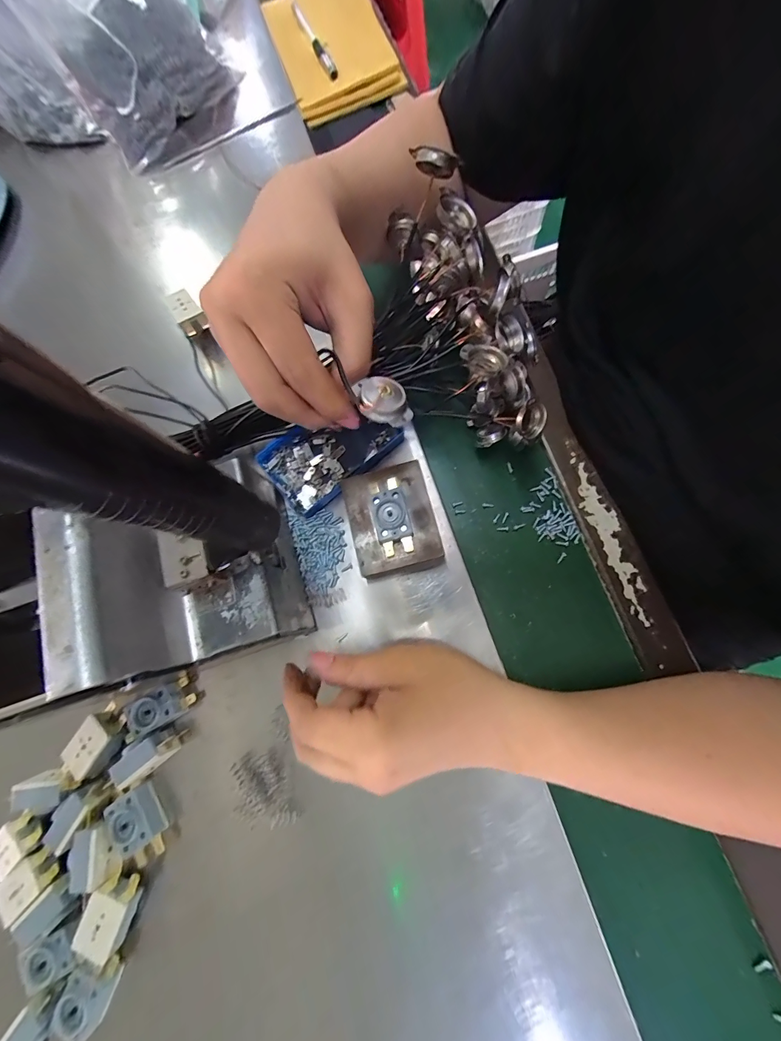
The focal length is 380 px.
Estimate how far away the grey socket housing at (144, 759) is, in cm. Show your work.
Edge pixels: (109, 781), (189, 729)
Real size ≈ 7.3 cm
Apparent size = √((189 − 109)² + (781 − 729)²) = 95 px
Depth = focal length × real size ÷ apparent size = 380 × 7.3 ÷ 95 = 29.2 cm
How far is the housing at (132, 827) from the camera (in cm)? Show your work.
Edge pixels: (127, 791), (157, 856)
Real size ≈ 5.2 cm
Apparent size = √((157 − 127)² + (856 − 791)²) = 72 px
Depth = focal length × real size ÷ apparent size = 380 × 5.2 ÷ 72 = 27.4 cm
